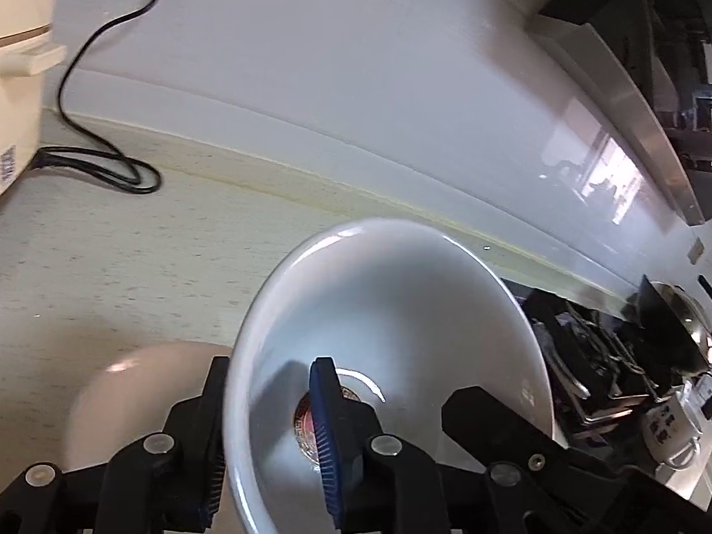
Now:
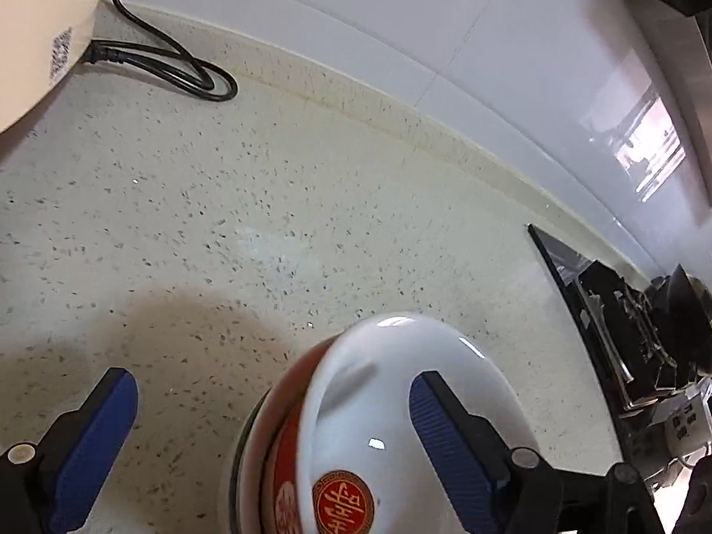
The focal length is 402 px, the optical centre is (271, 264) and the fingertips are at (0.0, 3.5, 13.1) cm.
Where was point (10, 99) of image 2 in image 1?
out of view
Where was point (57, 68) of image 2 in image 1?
[5, 176]
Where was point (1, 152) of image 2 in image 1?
out of view
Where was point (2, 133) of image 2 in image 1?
out of view
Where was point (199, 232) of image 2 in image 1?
[113, 297]
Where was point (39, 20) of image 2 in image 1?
out of view
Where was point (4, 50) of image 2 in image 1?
out of view
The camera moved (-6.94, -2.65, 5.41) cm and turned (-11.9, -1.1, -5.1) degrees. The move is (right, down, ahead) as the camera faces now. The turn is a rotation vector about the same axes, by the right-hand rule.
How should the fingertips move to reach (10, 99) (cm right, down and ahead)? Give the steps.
Same point in image 1: out of view, so can't triangulate
Estimated depth: about 14.7 cm
Right of the camera: about -12.2 cm
Down from the camera: about -7.7 cm
From the fingertips = (right, down, depth) - fingertips = (-12.2, -7.7, 14.7) - (0.0, 3.5, 13.1) = (-12.2, -11.2, 1.6) cm
If I closed now, would that point be between the fingertips? no
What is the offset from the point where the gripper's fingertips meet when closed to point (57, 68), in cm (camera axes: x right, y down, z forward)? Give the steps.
Same point in image 1: (5, 176)
Lens distortion: too large to triangulate
Estimated depth: about 17.9 cm
Right of the camera: about -11.8 cm
Down from the camera: about -10.8 cm
From the fingertips = (right, down, depth) - fingertips = (-11.8, -10.8, 17.9) - (0.0, 3.5, 13.1) = (-11.8, -14.3, 4.8) cm
If I closed now, would that point be between the fingertips? no
